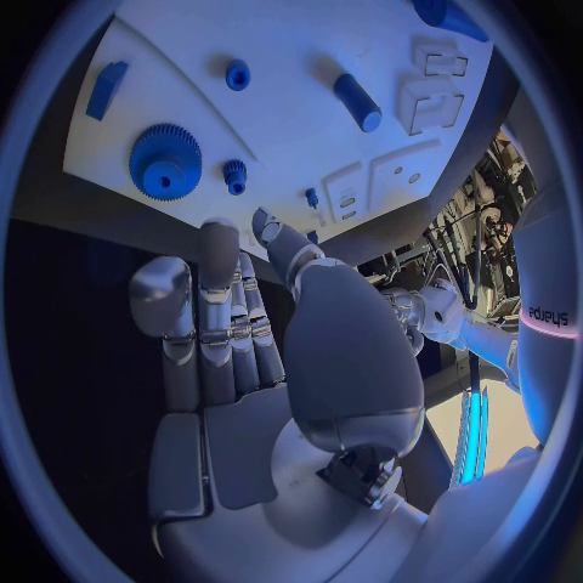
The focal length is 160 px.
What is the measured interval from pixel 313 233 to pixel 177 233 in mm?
222

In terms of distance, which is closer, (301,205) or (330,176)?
(330,176)

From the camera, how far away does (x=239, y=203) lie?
0.577 ft

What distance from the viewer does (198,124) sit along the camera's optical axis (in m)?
0.084

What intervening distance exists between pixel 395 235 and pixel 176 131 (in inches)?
21.86

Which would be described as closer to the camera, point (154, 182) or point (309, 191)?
point (154, 182)

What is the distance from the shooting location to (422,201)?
0.275m

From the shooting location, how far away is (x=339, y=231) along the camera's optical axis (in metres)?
0.321

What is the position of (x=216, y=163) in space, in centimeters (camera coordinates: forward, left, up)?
(12.0, 6.2, 9.0)

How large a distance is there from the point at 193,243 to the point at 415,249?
5.015ft

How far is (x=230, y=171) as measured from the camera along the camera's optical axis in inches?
4.87

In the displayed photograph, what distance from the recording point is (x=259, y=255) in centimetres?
31.8

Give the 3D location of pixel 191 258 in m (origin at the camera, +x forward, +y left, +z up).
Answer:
(0.245, 0.161, 0.045)

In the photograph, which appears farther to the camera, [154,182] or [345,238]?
[345,238]

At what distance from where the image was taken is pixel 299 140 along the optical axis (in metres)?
0.119

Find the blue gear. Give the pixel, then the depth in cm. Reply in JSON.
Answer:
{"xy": [165, 162], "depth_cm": 8.1}

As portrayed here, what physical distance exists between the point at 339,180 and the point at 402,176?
4.39 inches

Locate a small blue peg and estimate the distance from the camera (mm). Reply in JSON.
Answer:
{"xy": [233, 176], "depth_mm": 123}

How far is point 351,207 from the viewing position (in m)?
0.234
